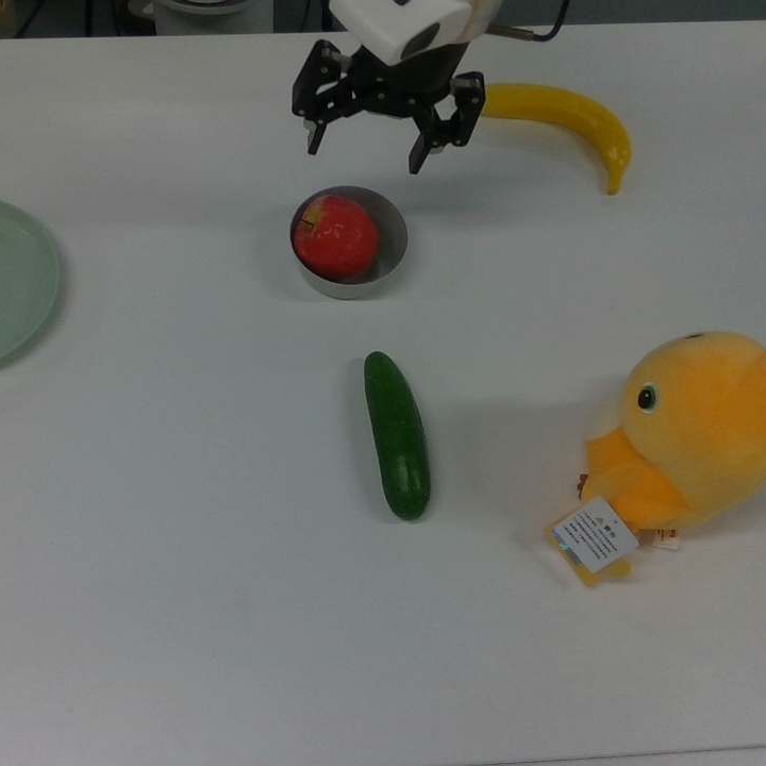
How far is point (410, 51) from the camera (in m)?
0.640
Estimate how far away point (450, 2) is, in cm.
63.0
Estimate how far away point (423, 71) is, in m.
0.699
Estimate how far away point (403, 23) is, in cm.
62.5
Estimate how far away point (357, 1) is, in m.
0.629
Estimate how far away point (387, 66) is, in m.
0.703
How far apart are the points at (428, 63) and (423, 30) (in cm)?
6.4
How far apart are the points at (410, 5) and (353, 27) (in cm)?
3.9
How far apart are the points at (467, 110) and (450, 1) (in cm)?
14.5
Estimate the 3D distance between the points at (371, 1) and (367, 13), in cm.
0.9
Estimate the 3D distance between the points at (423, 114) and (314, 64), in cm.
9.7
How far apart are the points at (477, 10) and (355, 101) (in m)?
0.135
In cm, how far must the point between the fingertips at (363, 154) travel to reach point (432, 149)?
6.1
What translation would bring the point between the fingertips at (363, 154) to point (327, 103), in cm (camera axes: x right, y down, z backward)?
-3.4, -3.1, 4.7
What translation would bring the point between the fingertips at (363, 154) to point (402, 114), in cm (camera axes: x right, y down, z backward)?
2.7, -1.8, 6.0
